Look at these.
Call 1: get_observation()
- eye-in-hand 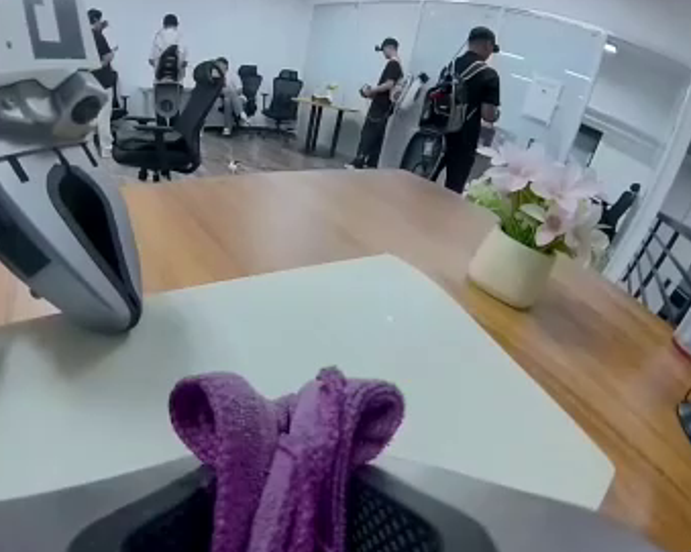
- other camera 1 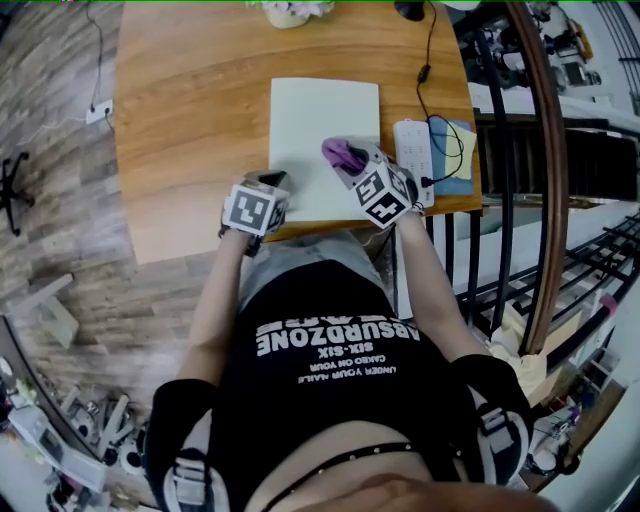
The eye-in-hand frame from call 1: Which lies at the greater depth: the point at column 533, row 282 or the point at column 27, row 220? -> the point at column 533, row 282
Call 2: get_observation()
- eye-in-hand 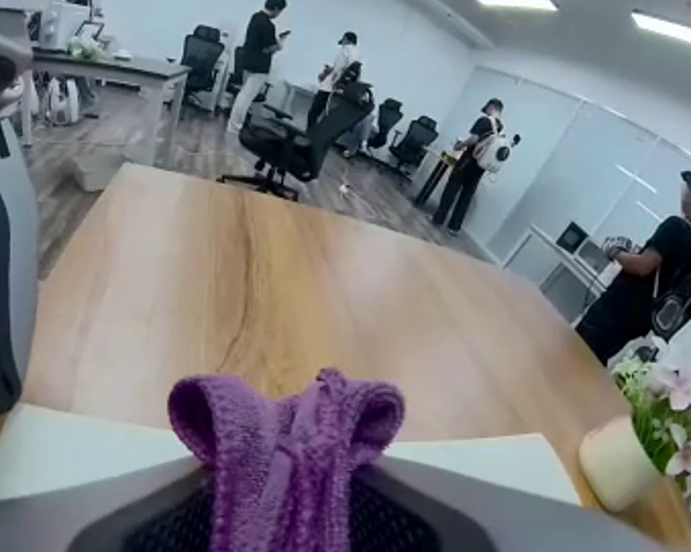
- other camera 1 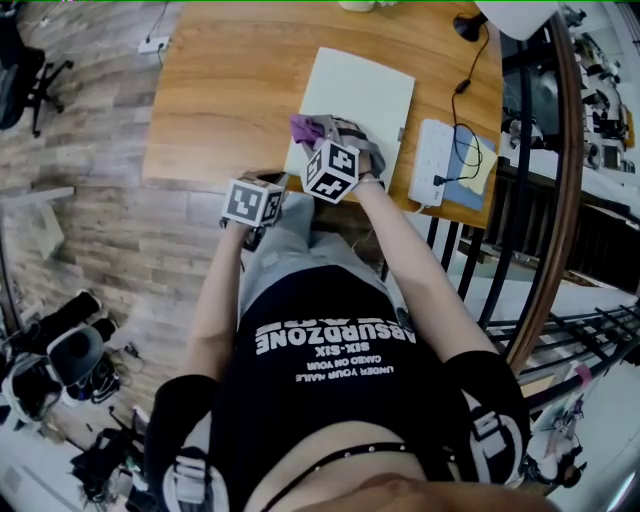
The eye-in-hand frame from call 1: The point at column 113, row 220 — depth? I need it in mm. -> 146 millimetres
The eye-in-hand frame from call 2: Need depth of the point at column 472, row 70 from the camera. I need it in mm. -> 4746 millimetres
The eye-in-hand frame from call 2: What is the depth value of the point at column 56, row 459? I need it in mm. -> 67 millimetres
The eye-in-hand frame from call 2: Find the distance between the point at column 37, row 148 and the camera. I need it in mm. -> 1550 millimetres
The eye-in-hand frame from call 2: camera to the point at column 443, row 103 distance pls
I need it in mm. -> 4919 millimetres
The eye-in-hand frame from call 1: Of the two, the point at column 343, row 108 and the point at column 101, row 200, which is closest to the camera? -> the point at column 101, row 200
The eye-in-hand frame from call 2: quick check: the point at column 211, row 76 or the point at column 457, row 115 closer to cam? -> the point at column 211, row 76
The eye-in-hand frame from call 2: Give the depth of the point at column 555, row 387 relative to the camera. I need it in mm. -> 421 millimetres
